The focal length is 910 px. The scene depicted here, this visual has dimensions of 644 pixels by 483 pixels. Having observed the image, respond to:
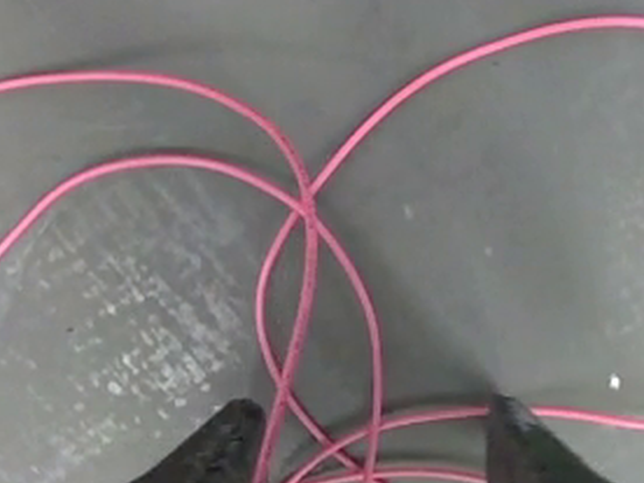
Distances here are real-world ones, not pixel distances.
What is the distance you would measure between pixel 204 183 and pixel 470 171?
1.62 inches

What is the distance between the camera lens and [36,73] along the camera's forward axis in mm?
143

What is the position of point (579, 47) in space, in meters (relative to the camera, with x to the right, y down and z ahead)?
(0.038, -0.028, 0.133)

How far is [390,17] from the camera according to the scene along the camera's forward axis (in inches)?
5.30

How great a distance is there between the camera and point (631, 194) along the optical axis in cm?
13.7

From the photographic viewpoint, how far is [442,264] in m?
0.14

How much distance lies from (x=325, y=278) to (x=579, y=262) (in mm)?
40

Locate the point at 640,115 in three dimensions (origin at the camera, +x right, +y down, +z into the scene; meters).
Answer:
(0.047, -0.019, 0.134)

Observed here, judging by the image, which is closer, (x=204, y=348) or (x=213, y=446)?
(x=213, y=446)

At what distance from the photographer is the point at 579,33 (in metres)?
0.13

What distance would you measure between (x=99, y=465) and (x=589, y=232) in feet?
0.30

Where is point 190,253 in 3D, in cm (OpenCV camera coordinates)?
(-2.1, 0.2, 14.8)

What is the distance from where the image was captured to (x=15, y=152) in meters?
0.15

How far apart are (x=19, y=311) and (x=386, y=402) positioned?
6.3 centimetres

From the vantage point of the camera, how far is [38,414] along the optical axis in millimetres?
158

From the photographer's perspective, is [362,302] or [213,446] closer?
[213,446]

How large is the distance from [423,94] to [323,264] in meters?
0.03

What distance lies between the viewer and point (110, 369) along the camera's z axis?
154 mm

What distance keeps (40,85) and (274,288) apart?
0.155ft

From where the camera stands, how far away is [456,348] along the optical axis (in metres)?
0.15
